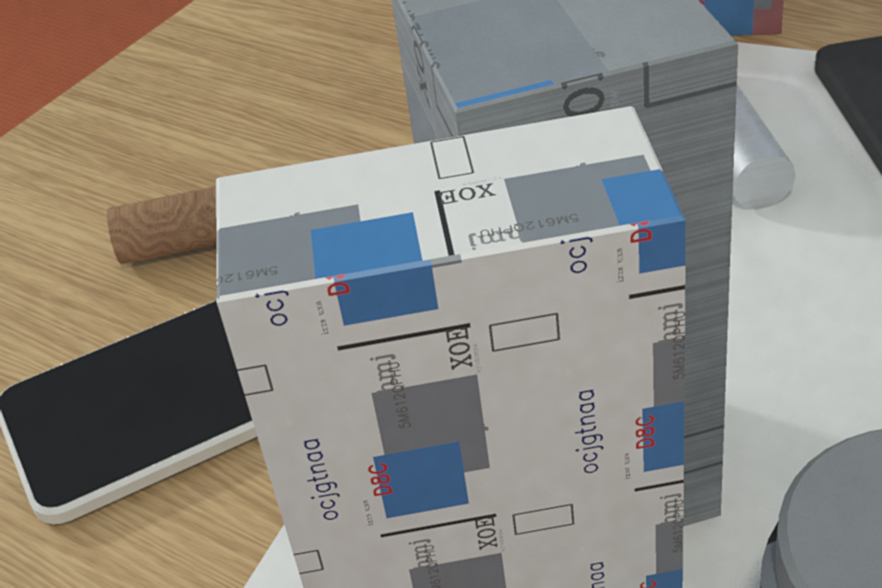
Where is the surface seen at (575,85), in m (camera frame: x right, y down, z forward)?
(0.032, -0.049, 0.313)

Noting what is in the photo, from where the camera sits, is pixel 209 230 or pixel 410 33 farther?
pixel 209 230

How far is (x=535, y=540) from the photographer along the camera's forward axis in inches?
11.96

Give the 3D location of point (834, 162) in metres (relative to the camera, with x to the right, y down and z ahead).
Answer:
(0.171, -0.057, 0.570)

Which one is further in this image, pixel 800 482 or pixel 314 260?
pixel 800 482

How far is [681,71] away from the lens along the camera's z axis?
0.318 metres

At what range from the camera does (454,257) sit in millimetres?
247

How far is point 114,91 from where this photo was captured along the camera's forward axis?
0.689 m

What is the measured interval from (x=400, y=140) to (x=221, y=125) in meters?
0.094

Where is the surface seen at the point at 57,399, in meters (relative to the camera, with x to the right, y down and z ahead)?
(-0.146, 0.040, 0.501)

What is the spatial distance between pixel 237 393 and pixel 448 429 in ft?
0.754

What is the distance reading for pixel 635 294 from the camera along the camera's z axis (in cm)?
25.9

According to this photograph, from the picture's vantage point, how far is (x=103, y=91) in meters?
0.691

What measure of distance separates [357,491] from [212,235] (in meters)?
0.296

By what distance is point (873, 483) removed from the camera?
310 millimetres

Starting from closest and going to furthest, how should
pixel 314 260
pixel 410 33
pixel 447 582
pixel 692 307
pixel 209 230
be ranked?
1. pixel 314 260
2. pixel 447 582
3. pixel 410 33
4. pixel 692 307
5. pixel 209 230

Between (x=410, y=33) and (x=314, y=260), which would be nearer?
(x=314, y=260)

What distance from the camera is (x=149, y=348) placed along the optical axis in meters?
0.517

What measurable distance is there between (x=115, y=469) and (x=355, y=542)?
0.200 meters

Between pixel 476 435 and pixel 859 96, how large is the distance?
0.373 meters

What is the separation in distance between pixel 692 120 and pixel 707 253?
45 millimetres

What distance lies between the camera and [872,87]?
0.588m

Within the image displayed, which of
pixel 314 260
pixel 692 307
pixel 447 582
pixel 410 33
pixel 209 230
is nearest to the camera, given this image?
pixel 314 260
